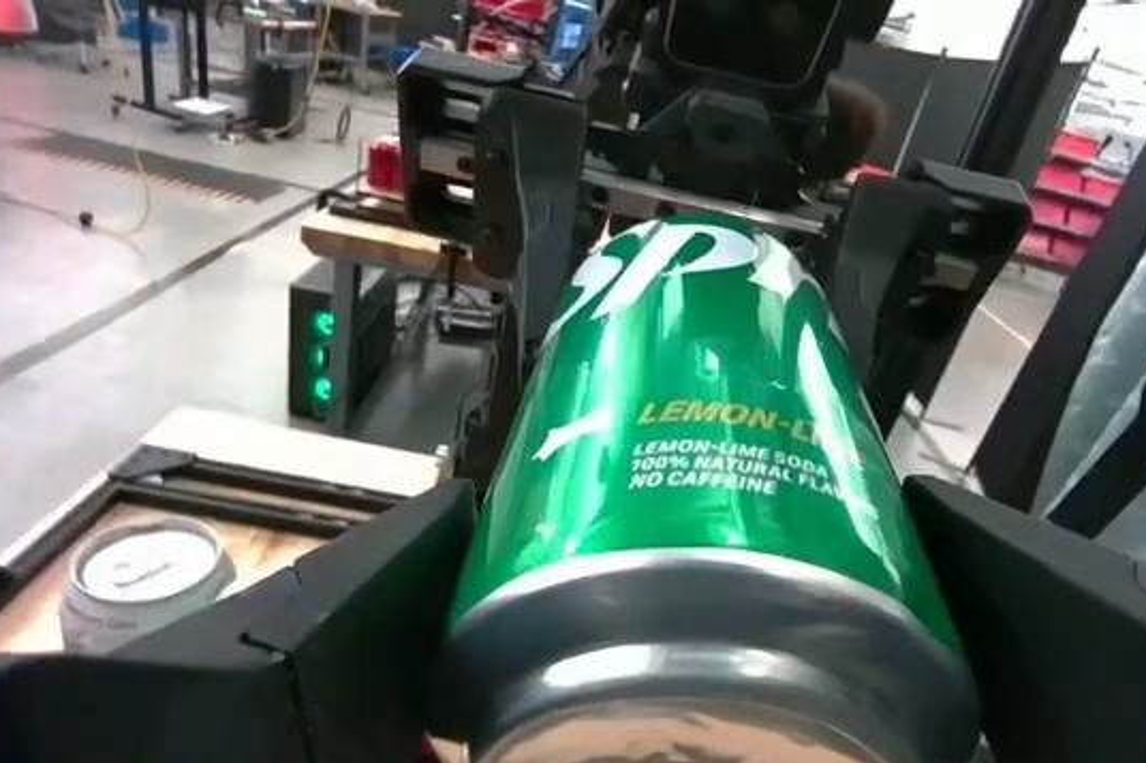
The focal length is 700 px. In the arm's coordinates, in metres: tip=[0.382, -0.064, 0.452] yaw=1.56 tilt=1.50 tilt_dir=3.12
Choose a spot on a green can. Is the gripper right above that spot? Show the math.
Green can: pixel (683, 462)
Going straight down, the gripper lands at: (694, 511)
Gap right in the image ~ -0.009 m
Gap up in the image ~ -0.024 m, ignoring height (the point only appears above the landing spot because of the viewpoint)
Image right, in the arm's axes = (cos(yaw), sin(yaw)) = (cos(1.56), sin(1.56)) = (0.011, 1.000)
Image up, in the arm's axes = (-sin(yaw), cos(yaw)) = (-1.000, 0.011)
Move = gap right * image right + gap up * image up = -0.009 * (0.011, 1.000) + (-0.024) * (-1.000, 0.011) = (0.024, -0.009) m
Goal = tip + move = (0.382, -0.064) + (0.024, -0.009) = (0.406, -0.073) m
Length of the move = sqrt(0.024**2 + (-0.009)**2) = 0.026 m
Lined up (within 0.02 m)? 0.026 >= 0.02, so no
